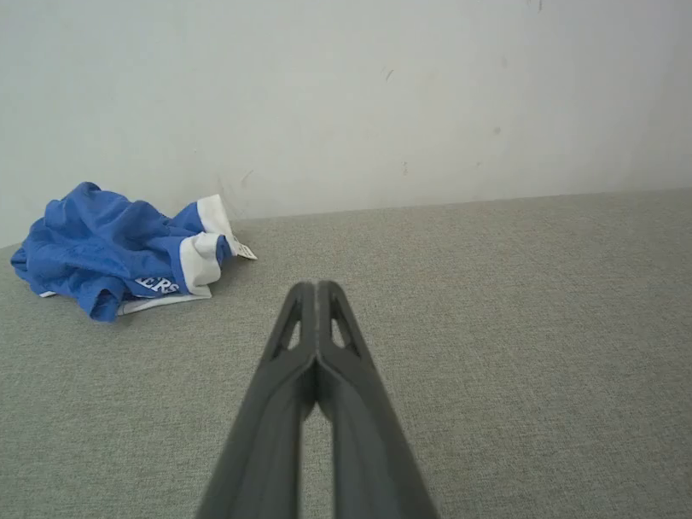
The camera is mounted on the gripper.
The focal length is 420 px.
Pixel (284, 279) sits 360 mm from the camera.
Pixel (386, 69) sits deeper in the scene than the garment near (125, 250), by 210 mm.
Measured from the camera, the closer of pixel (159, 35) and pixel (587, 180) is pixel (159, 35).
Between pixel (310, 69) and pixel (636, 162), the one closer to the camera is pixel (310, 69).
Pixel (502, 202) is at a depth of 471 mm.
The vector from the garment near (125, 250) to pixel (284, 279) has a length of 126 mm.
